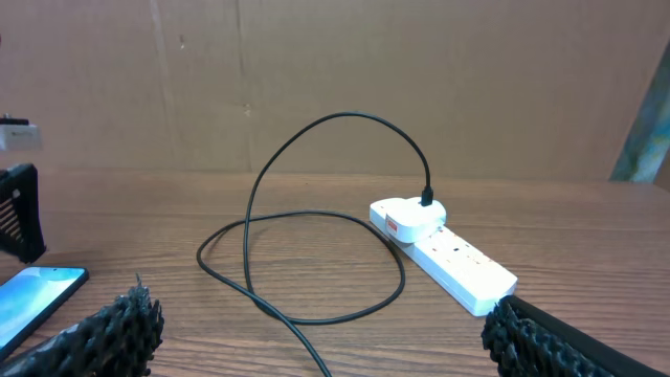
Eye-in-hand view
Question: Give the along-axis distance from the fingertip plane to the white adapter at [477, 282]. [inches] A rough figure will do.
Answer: Roughly 8 inches ahead of the tips.

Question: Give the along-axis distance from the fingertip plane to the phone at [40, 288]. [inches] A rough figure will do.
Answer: Roughly 8 inches ahead of the tips.

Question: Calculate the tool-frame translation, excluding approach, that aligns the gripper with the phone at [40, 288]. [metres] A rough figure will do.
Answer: To line the gripper up with the phone at [40, 288] in its own frame, it should move 0.30 metres to the left and 0.17 metres down.

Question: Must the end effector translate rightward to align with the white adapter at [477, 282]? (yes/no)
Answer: Yes.

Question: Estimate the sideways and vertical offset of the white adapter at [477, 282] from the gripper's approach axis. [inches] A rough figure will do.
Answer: It's 6 inches to the right and 6 inches down.

